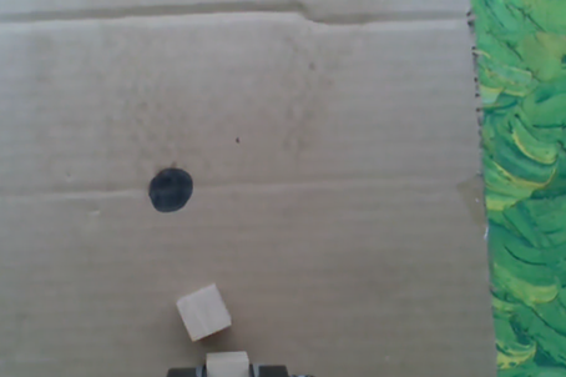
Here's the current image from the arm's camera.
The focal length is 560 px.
The side of the image the block at (x=201, y=306) must move toward to reach the cardboard at (x=309, y=112) is the right.
The answer for where the cardboard at (x=309, y=112) is vertically in the image relative to the block at (x=201, y=306) is up.
